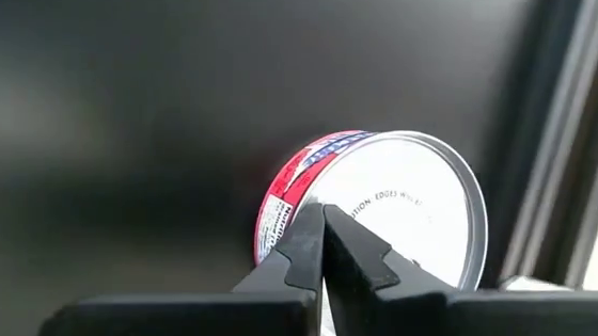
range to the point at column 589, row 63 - 0.189 metres
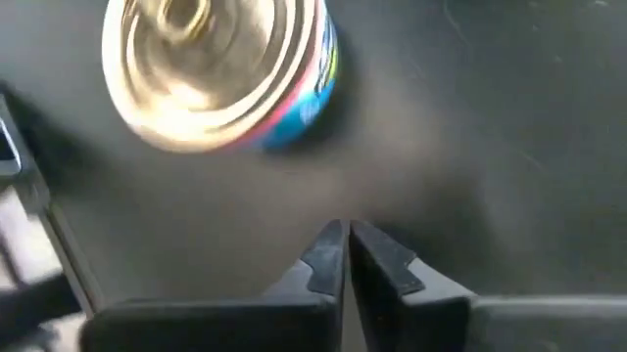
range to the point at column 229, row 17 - 0.101 metres
